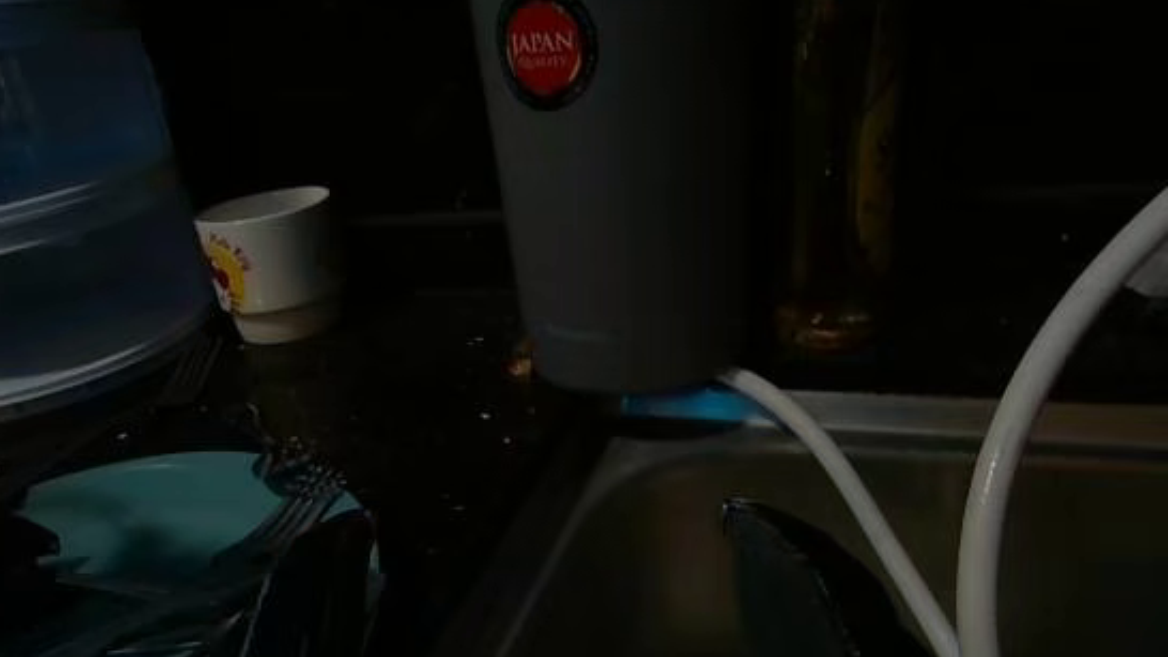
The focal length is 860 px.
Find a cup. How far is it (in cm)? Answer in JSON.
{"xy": [272, 253], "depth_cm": 51.6}
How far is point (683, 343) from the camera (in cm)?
40.8
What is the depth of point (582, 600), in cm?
37.3
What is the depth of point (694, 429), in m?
0.43
